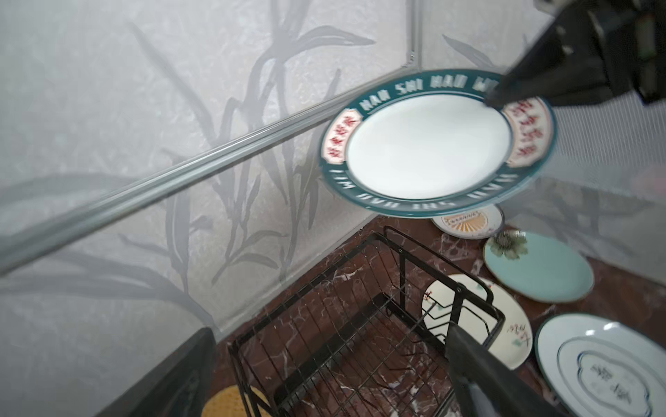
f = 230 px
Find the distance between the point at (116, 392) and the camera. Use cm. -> Roughly 50.3 centimetres from the viewpoint.
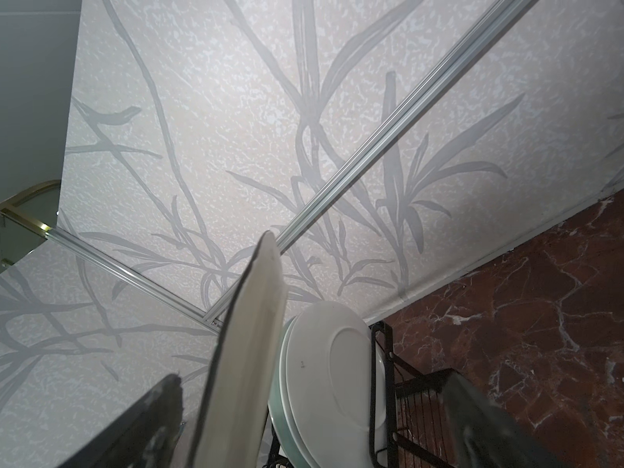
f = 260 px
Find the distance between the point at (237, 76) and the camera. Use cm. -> Roughly 51.1 centimetres from the viewpoint.
